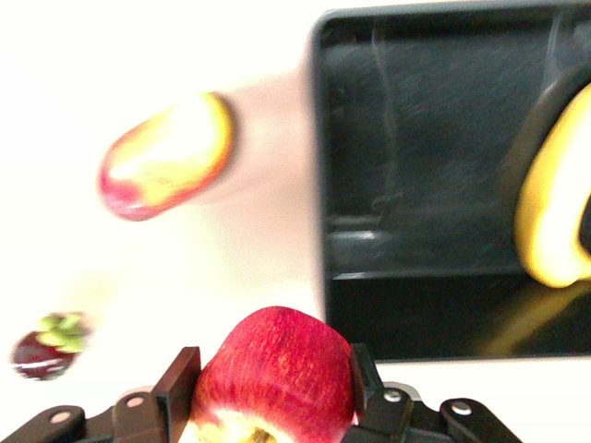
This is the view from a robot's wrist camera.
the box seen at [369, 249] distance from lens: 344 mm.
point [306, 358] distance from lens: 138 mm.
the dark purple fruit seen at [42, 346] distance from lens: 358 mm.
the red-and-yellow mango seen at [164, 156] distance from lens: 244 mm.
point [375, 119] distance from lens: 280 mm.
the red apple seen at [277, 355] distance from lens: 136 mm.
